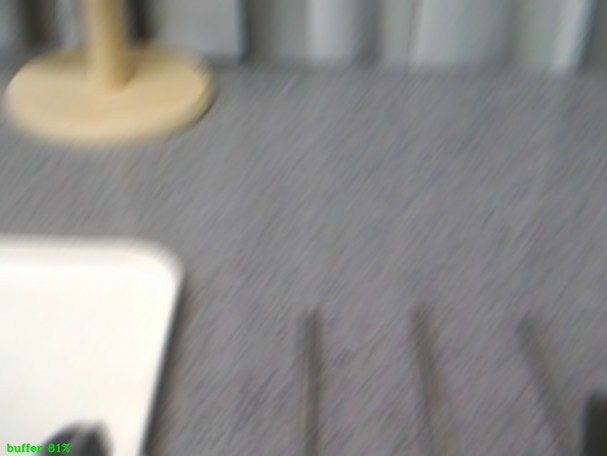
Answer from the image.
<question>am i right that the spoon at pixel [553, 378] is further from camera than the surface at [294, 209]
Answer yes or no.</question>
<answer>no</answer>
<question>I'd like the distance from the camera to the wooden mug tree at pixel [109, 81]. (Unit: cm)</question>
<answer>approximately 60.4 centimetres</answer>
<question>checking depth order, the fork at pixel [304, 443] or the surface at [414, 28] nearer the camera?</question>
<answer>the fork at pixel [304, 443]</answer>
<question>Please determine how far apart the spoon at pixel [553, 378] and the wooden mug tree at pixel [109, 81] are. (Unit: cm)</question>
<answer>approximately 38.6 centimetres</answer>
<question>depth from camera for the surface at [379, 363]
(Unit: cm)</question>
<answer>approximately 39.7 centimetres</answer>
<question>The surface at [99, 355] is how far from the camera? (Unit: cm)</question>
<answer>approximately 39.7 centimetres</answer>
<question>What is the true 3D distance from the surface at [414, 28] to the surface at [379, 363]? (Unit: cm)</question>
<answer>approximately 36.7 centimetres</answer>
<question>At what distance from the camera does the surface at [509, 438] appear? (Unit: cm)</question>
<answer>approximately 35.9 centimetres</answer>
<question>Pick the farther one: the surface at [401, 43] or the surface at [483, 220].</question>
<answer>the surface at [401, 43]</answer>
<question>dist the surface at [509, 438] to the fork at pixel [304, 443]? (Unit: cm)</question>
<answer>approximately 9.3 centimetres</answer>
